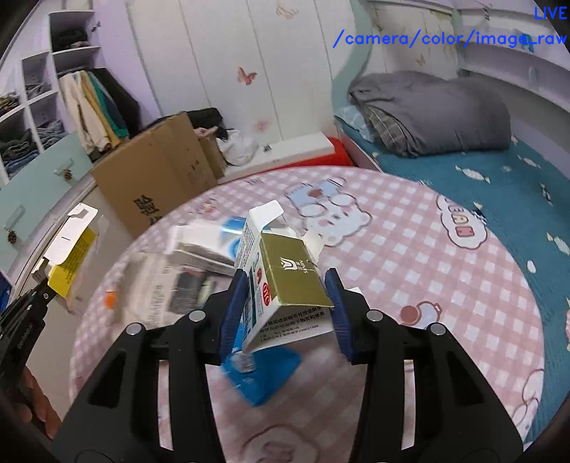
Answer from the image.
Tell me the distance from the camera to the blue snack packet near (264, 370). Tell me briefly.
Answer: Looks like 13.1cm.
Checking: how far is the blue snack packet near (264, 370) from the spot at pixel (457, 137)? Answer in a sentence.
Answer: My estimate is 106.6cm.
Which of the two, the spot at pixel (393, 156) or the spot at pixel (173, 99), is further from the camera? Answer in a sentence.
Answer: My answer is the spot at pixel (173, 99).
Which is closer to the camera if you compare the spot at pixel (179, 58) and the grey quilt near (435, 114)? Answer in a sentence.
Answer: The grey quilt near (435, 114) is in front.
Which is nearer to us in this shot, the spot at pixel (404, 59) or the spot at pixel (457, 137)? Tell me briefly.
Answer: The spot at pixel (457, 137), by the look of it.
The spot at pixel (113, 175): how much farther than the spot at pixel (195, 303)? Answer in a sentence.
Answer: Depth difference is 51.3cm.
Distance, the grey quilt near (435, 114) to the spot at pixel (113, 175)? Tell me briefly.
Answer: About 136.8cm.
